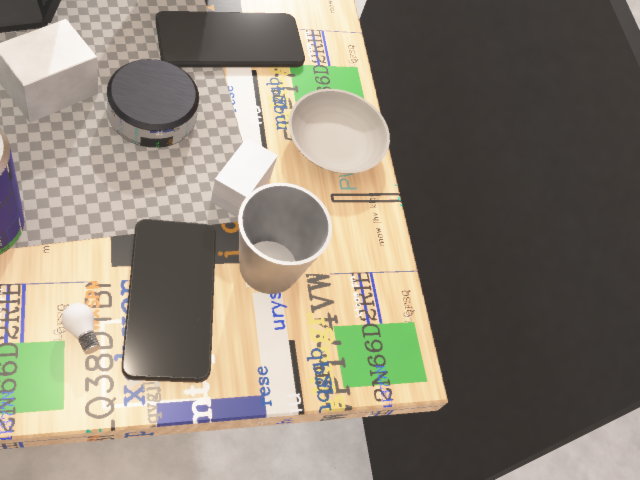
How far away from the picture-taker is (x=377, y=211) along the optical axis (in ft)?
2.410

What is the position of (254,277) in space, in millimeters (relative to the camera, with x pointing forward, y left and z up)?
(637, 56, -32)

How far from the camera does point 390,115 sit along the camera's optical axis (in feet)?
4.375

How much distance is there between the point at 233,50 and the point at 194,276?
267mm

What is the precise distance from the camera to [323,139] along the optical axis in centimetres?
75.8

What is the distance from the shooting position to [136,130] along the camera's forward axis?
68.4cm

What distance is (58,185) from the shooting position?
667 millimetres

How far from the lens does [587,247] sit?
31.22 inches

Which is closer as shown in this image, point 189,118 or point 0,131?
point 0,131

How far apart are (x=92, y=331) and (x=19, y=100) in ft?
0.776

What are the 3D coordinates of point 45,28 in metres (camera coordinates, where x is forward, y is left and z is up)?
(0.682, 0.250, 0.193)

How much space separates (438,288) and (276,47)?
19.96 inches

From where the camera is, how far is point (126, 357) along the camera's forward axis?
1.960 ft

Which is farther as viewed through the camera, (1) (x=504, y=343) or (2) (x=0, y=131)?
(1) (x=504, y=343)

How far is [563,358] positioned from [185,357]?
1.469 feet

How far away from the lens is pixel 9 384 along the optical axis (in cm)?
57.5

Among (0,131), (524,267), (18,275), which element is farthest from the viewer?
(524,267)
